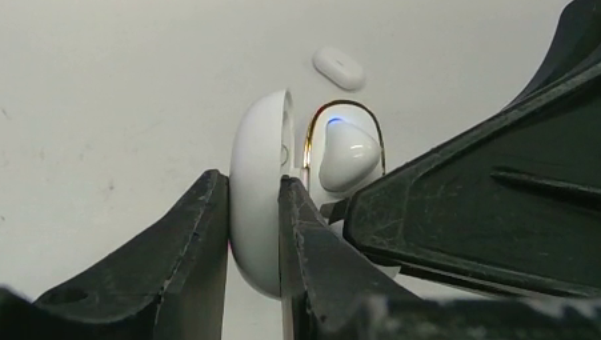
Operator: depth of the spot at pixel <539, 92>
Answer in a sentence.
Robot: The spot at pixel <539, 92> appears at a camera distance of 5.2 in.
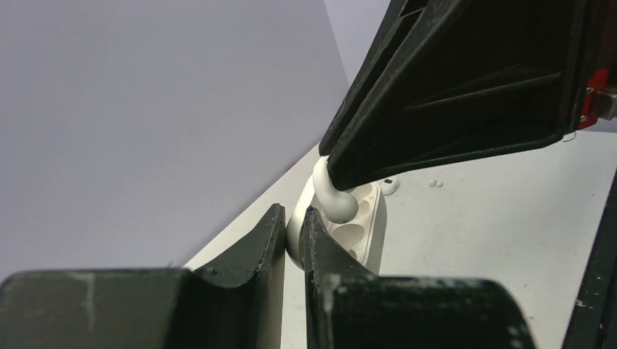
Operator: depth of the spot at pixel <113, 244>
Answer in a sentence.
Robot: The spot at pixel <113, 244> appears at a camera distance of 26.2 in.
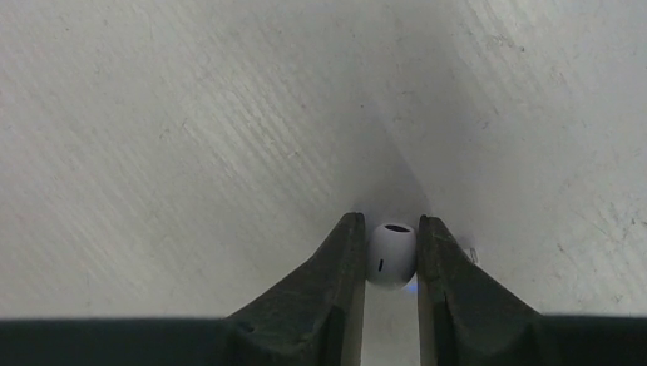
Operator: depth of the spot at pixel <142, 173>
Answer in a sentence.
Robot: The spot at pixel <142, 173> appears at a camera distance of 6.2 in.
